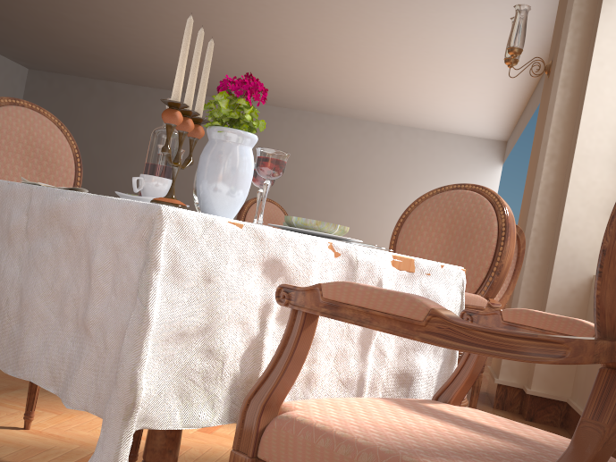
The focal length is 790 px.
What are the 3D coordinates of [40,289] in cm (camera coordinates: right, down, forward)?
(-42, 9, 122)

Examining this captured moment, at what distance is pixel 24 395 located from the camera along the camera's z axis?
2.65m

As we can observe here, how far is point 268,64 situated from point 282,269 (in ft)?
46.7

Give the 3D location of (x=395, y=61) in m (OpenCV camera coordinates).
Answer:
(1.44, -2.79, 13.14)

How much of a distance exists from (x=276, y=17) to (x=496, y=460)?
11.4 metres

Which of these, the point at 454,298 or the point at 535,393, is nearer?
the point at 454,298

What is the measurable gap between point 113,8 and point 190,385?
42.3ft

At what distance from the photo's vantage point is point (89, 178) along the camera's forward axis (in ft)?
66.0

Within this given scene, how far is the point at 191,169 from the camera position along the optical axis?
19683 millimetres

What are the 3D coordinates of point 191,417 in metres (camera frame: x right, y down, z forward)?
(-0.17, 0.27, 1.12)

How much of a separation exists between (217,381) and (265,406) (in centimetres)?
11

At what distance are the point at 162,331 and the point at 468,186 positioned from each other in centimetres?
142

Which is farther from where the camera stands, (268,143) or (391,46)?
(268,143)

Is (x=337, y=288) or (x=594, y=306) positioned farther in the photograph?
(x=337, y=288)

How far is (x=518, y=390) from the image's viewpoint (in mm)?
4278

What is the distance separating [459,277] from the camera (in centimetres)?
159

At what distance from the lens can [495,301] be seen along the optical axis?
2.10 meters

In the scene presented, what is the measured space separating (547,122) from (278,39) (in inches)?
367

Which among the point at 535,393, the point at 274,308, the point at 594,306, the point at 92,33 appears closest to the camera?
the point at 594,306

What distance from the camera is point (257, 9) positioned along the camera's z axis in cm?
1163

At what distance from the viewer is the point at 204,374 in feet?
3.72

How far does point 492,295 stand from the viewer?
2.14 meters

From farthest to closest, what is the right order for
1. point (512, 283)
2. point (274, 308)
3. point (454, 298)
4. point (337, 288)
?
point (512, 283) > point (454, 298) > point (274, 308) > point (337, 288)
